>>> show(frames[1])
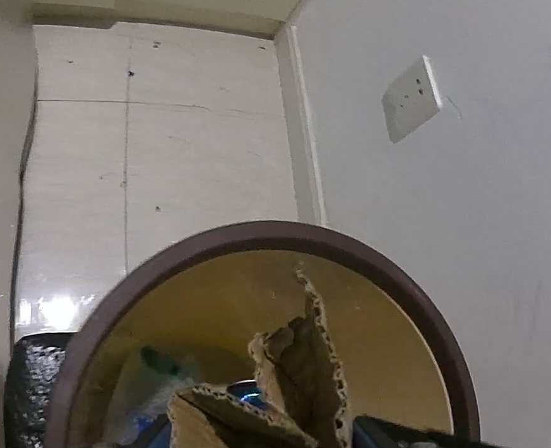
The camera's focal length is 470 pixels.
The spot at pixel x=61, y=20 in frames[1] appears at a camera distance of 32 in.
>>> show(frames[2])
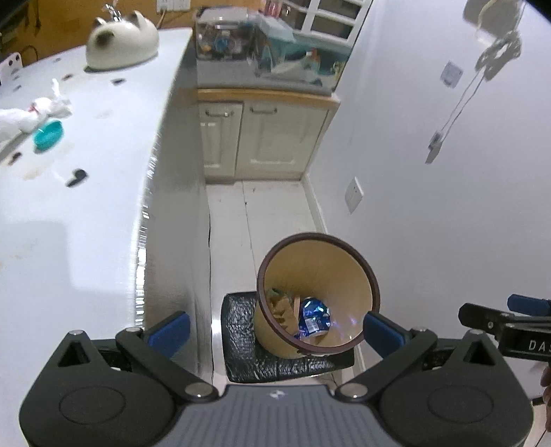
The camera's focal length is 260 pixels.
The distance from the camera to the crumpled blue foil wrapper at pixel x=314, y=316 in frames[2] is 26 in.
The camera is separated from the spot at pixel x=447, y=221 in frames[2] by 20 in.
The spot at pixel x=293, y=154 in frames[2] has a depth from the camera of 48 in.
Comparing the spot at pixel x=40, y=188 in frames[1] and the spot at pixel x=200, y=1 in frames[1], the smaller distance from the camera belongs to the spot at pixel x=40, y=188 in frames[1].
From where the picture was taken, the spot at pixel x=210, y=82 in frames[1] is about 36 in away.
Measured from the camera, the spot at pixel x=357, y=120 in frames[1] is 29 in away.
